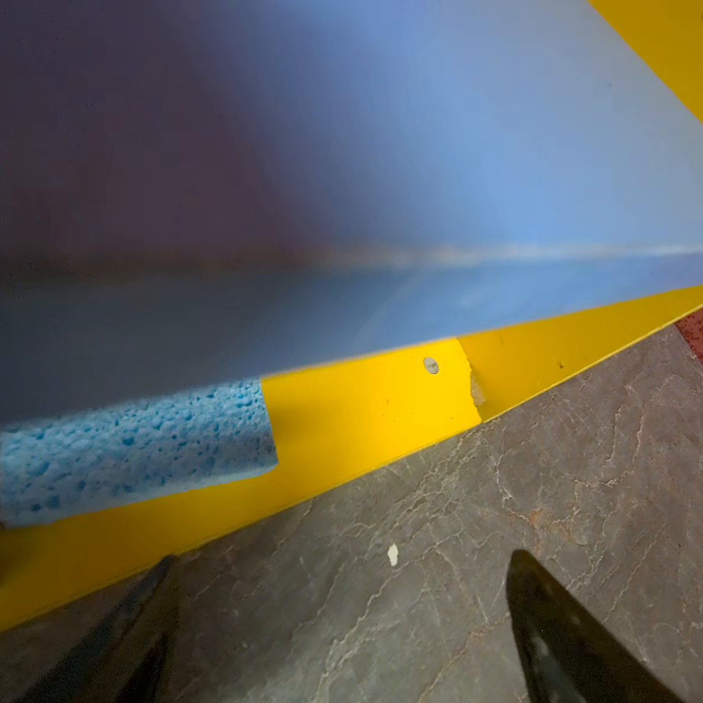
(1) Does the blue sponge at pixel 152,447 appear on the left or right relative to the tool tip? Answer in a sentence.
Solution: To center on the blue sponge at pixel 152,447, the arm must translate left.
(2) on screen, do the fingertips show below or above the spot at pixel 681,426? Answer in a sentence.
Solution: The fingertips appear below the spot at pixel 681,426 in the photo.
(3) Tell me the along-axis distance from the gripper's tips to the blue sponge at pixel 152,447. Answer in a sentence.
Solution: Counting only the direction the gripper points, the blue sponge at pixel 152,447 is ahead of the jaw tips by 0.033m.
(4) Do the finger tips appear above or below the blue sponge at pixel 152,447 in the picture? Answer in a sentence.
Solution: In the picture, the finger tips are below the blue sponge at pixel 152,447.
